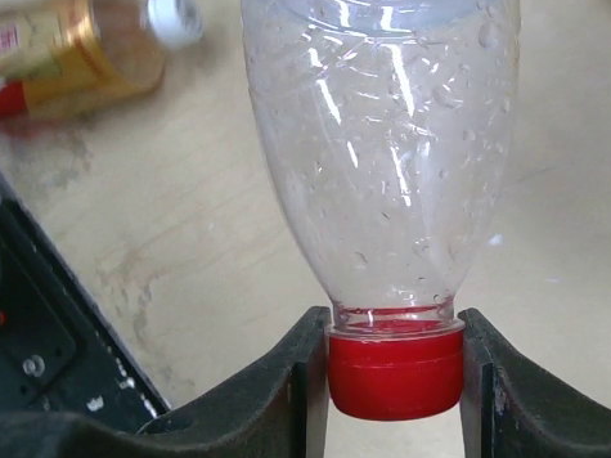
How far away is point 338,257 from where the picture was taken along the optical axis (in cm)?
12.3

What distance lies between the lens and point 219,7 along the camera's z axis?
15.09 inches

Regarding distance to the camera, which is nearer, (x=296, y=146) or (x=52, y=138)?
(x=296, y=146)

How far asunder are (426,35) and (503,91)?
0.021 metres

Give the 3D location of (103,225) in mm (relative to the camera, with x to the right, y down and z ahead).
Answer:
(-137, -1, 412)

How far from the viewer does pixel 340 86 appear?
11.5cm

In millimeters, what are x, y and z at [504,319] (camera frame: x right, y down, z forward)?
(110, 50, 293)

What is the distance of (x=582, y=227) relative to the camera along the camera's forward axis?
10.99 inches

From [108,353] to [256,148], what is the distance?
0.173 m

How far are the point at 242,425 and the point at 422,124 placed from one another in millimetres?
69

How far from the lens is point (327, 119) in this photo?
11.7 centimetres

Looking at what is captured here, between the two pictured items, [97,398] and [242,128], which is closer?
[242,128]

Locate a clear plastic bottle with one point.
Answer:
(386,139)

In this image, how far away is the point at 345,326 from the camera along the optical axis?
12.6 centimetres

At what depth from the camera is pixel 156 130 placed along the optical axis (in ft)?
1.305

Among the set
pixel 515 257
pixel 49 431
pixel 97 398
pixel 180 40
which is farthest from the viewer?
pixel 97 398

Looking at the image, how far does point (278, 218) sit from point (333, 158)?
0.782ft

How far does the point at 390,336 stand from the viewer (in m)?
0.119
